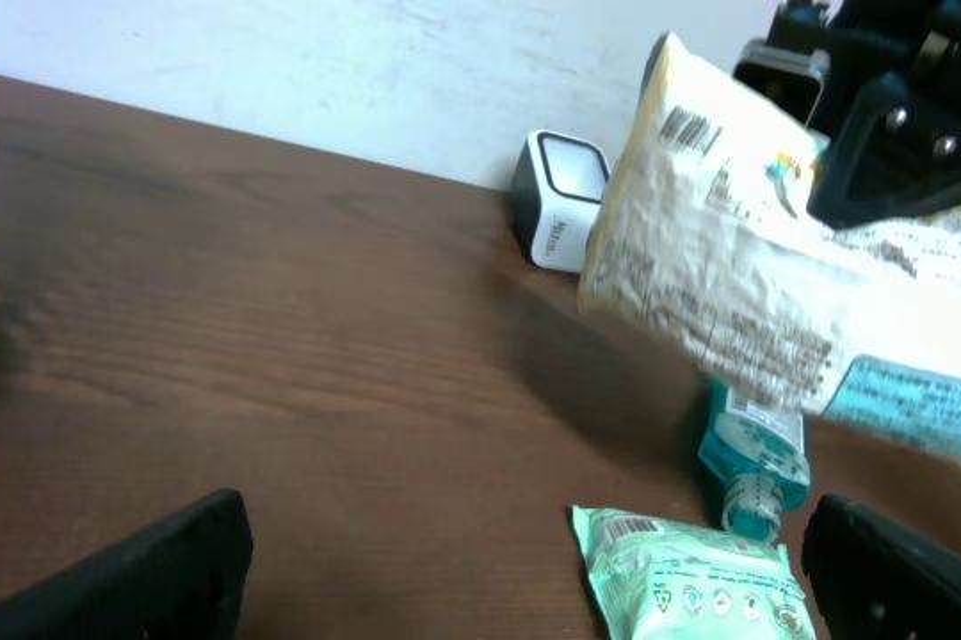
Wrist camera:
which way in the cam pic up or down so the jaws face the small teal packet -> In the picture, down.
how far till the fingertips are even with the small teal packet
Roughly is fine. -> The small teal packet is 11 centimetres ahead.
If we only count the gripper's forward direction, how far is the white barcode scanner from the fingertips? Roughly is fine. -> Roughly 44 centimetres.
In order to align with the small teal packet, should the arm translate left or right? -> Going by the photo, right.
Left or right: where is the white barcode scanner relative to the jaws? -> Easy: right.
